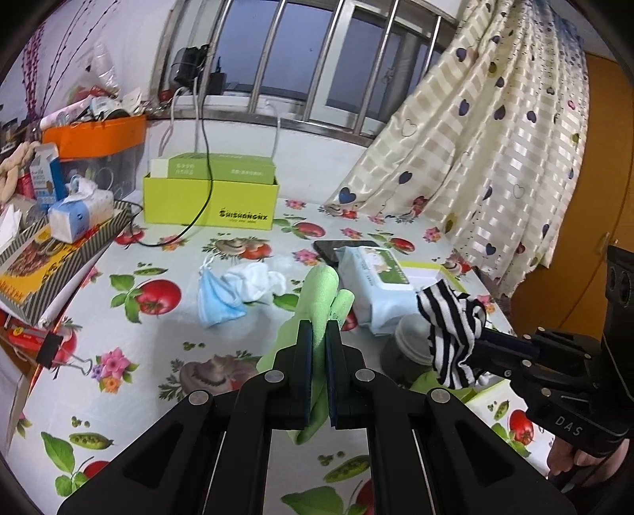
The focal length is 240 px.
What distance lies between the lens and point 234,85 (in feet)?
1.657

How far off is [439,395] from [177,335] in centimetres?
26.5

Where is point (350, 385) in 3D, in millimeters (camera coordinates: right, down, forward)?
(12, 41, 76)

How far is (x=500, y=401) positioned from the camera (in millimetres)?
241

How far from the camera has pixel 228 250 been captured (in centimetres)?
39.5

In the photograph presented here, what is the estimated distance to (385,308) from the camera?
28.9cm

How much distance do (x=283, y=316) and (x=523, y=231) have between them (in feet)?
3.155

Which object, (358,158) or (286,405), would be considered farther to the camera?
(358,158)

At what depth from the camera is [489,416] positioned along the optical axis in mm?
221

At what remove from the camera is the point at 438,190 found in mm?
636

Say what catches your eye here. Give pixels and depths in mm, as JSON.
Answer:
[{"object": "white counter", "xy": [159, 349], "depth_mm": 215}, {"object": "cloth", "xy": [321, 301], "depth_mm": 130}]

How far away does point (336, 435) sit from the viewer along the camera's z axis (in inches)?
7.49

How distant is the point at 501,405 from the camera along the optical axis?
0.235m

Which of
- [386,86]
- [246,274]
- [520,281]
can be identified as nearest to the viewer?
[246,274]

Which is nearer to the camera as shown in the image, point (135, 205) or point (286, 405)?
point (286, 405)

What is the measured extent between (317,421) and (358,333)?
0.714 ft

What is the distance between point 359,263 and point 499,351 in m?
0.240

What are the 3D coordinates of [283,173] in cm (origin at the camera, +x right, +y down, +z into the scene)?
(-8.2, -24.3, 60.7)
